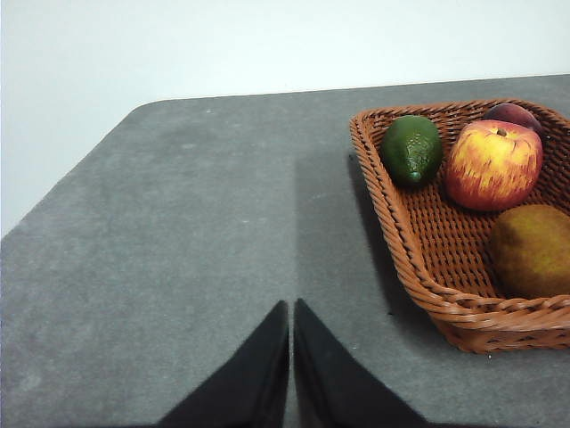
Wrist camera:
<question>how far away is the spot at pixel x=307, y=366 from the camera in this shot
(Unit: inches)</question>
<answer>around 3.5 in</answer>
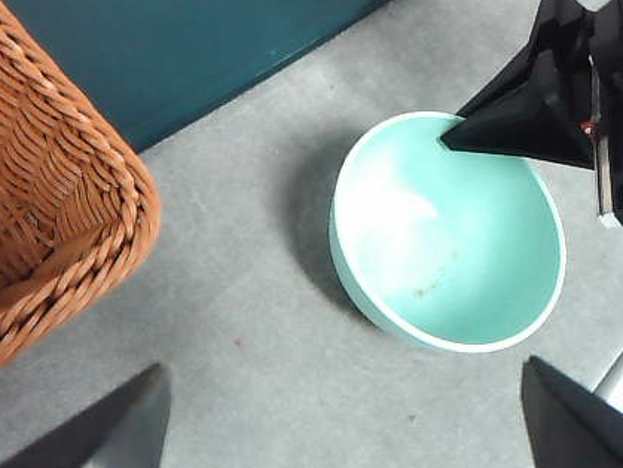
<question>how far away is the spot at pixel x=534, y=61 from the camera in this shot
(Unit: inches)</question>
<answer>around 12.6 in</answer>
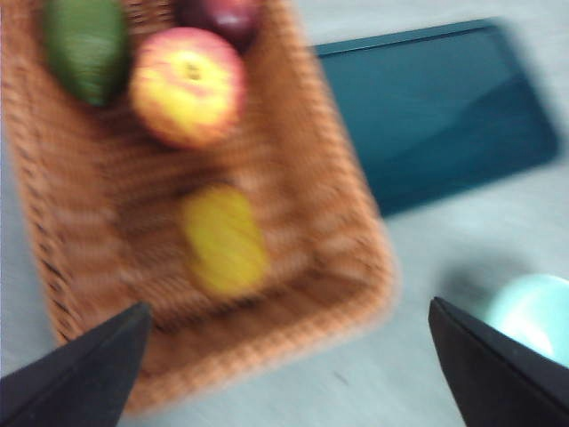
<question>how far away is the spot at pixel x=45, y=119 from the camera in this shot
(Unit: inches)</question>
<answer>around 9.7 in</answer>
